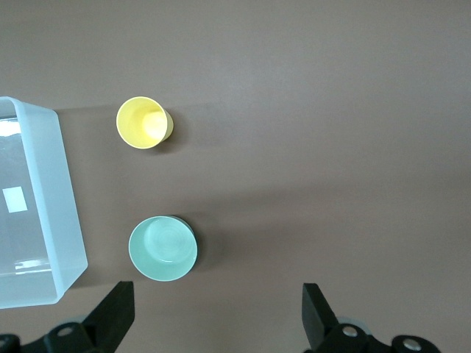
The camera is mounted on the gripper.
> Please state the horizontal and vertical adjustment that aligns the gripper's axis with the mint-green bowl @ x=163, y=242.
left: 13.1 centimetres, down: 8.8 centimetres
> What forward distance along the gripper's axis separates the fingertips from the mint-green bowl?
36.5 centimetres
